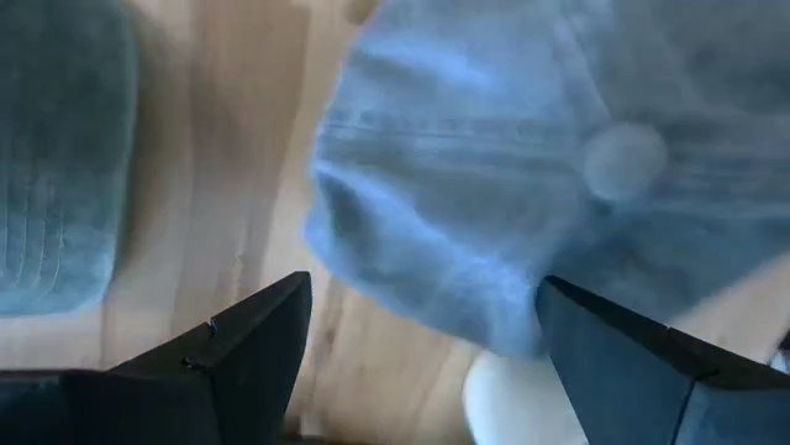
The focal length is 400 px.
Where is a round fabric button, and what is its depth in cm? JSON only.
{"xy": [626, 148], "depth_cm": 10.2}
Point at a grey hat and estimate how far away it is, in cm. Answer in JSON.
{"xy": [67, 45], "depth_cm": 14.0}
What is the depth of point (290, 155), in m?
0.179
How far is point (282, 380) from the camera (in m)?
0.085
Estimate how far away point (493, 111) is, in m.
0.110
